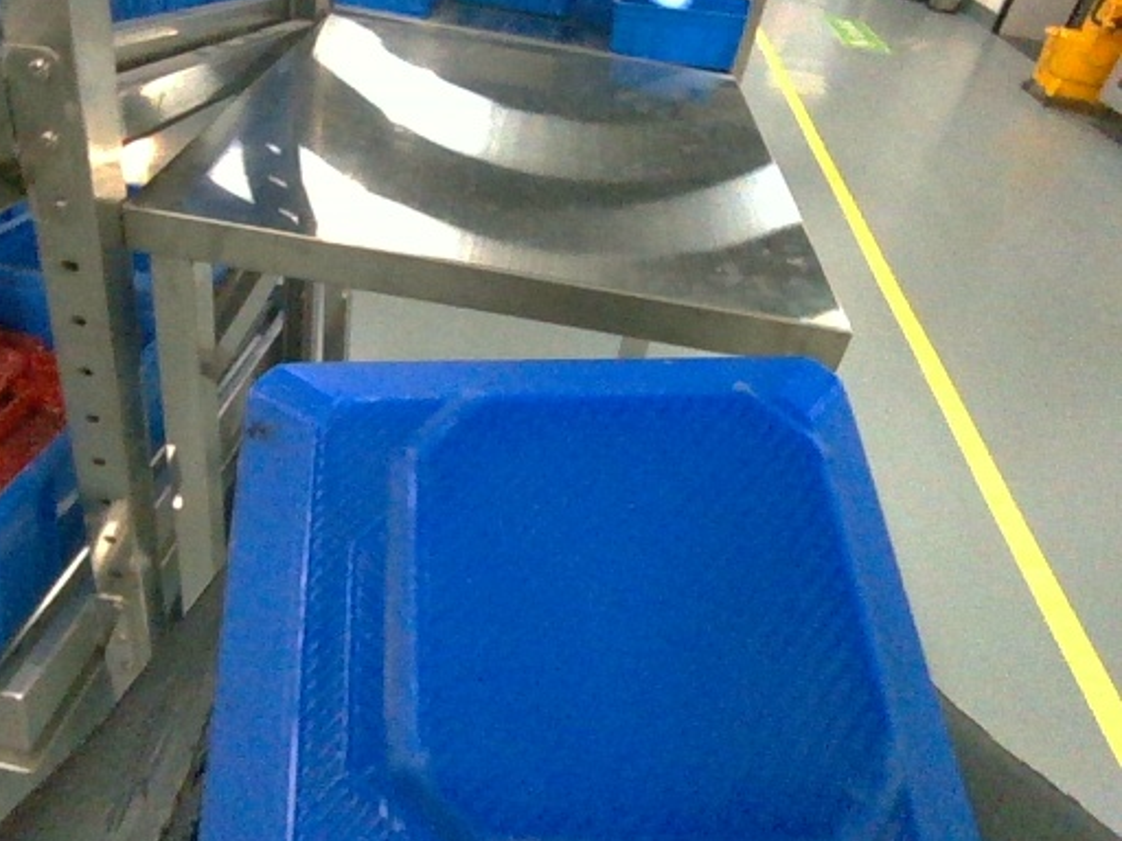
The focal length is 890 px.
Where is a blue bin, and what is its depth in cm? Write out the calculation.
Pixel: (680, 675)
Endpoints: (226, 604), (906, 604)
Size in pixels = 906 - 226 = 680 px
Physical size ≈ 4.9 cm
Distance = focal length · physical size / size in pixels = 890 · 4.9 / 680 = 6.4 cm
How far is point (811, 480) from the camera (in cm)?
6.5
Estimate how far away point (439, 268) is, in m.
0.67
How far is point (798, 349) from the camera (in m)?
0.65
